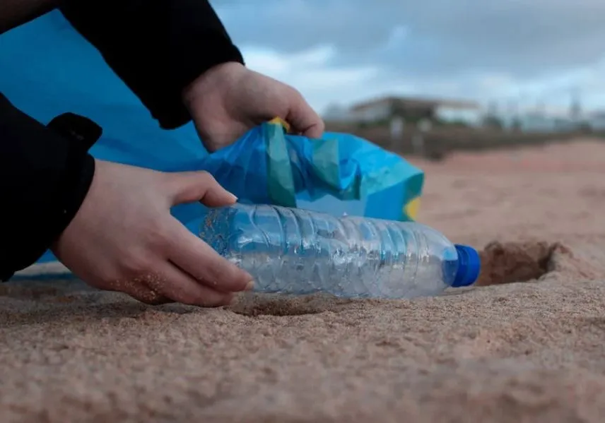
Of pixel (177,246) and the blue bottle cap at (466,266), the more remote from the camera is the blue bottle cap at (466,266).
The depth of pixel (561,254) minus the depth of pixel (102,187) comes out to 31.6 cm.
The camera is separated from the plastic water bottle at (338,252) by 79.0 cm.
The camera sees pixel (410,234) at a depth of 84.0 cm.
The 3D distance between the blue bottle cap at (466,266) and pixel (177,246) comes to 26.6 cm.
